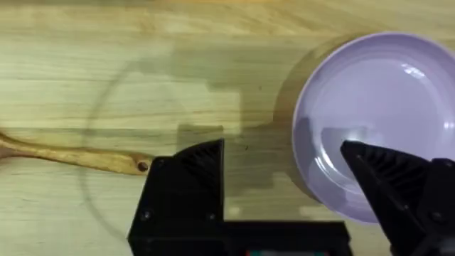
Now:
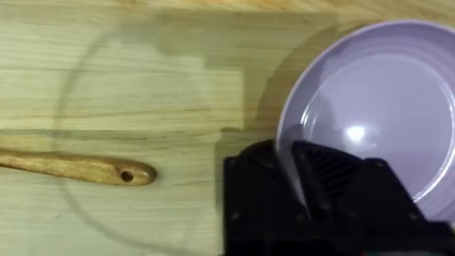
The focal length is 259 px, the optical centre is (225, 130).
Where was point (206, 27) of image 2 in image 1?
[210, 47]
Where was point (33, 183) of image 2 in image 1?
[62, 174]
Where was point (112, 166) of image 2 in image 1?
[131, 158]
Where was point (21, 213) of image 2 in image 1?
[50, 201]
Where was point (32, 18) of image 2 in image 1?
[74, 40]
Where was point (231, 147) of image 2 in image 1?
[230, 144]
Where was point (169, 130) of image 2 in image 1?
[178, 129]
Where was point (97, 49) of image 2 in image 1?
[123, 64]
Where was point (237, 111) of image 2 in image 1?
[235, 113]
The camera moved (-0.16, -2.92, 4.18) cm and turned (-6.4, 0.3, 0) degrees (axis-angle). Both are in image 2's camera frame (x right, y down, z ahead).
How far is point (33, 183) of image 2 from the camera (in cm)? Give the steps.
Same point in image 1: (62, 174)
Lens distortion: small
Without the rotation = (62, 174) rotated by (6.4, -0.3, 0) degrees = (62, 145)
Parallax in y = 145 − 183 = -38 px
Pixels from centre = 145 − 130 = 15 px
Depth = (focal length × move down − pixels from centre × move ahead) ÷ parallax = (259 × (-2.92) − 15 × 4.18) ÷ (-38) = (-756.28 − 62.7) ÷ (-38) = -818.98 ÷ (-38) = 21.6 cm
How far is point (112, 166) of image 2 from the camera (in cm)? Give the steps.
Same point in image 1: (131, 158)
Lens distortion: small
Without the rotation = (131, 158) rotated by (6.4, -0.3, 0) degrees = (130, 129)
Parallax in y = 129 − 166 = -37 px
Pixels from centre = 129 − 130 = -1 px
Depth = (focal length × move down − pixels from centre × move ahead) ÷ parallax = (259 × (-2.92) − (-1) × 4.18) ÷ (-37) = (-756.28 − (-4.18)) ÷ (-37) = -752.1 ÷ (-37) = 20.3 cm
